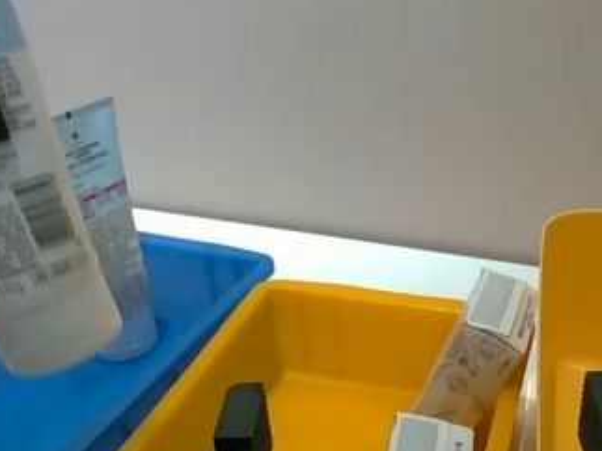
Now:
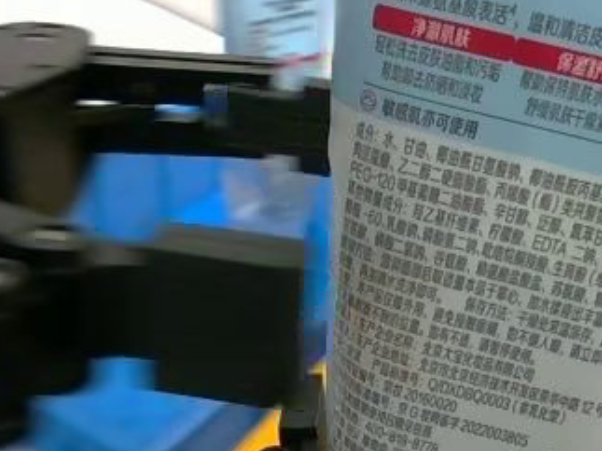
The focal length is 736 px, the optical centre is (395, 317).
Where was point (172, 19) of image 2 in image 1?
hidden
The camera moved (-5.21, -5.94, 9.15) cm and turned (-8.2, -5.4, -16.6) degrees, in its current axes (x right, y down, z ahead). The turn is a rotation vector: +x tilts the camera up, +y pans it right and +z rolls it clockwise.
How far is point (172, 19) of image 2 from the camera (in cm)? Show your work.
Same point in image 1: hidden, so can't triangulate
Depth ≈ 64.3 cm
